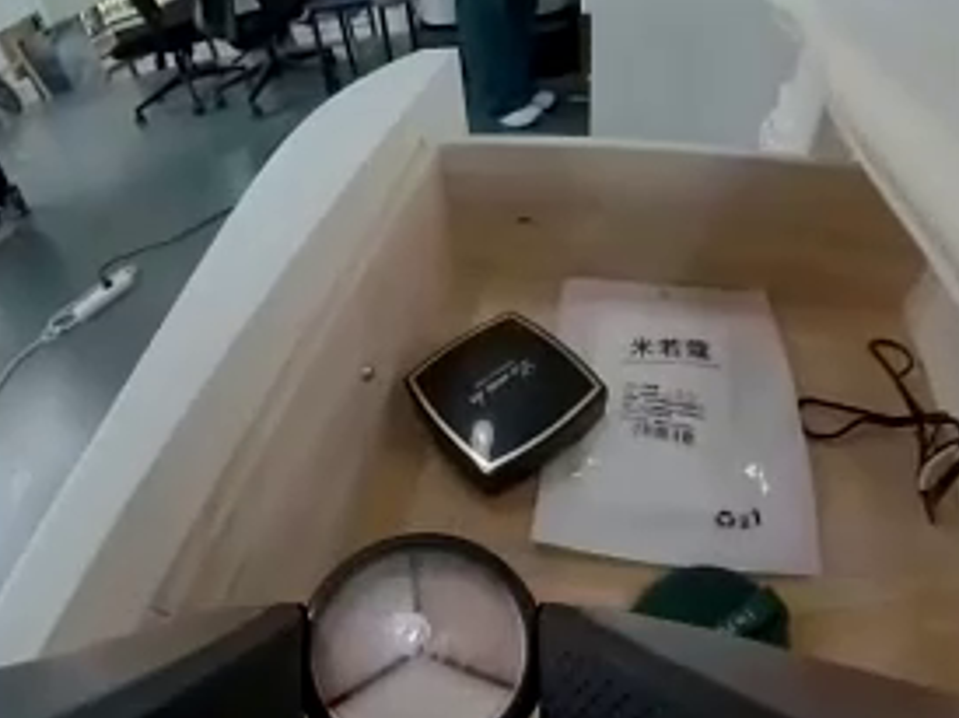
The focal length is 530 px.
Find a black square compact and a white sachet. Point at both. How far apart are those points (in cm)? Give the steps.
Black square compact: pixel (509, 394), depth: about 22.0 cm
White sachet: pixel (687, 429), depth: about 21.0 cm
Offset in the image plane: about 7.8 cm
Depth offset = 22.0 - 21.0 = 1.0 cm
Distance = sqrt(offset in the image plane^2 + depth offset^2) = sqrt(7.8^2 + 1.0^2) = 7.9 cm
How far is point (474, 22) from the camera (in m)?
1.490
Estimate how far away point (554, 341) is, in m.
0.234
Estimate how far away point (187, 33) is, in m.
2.403
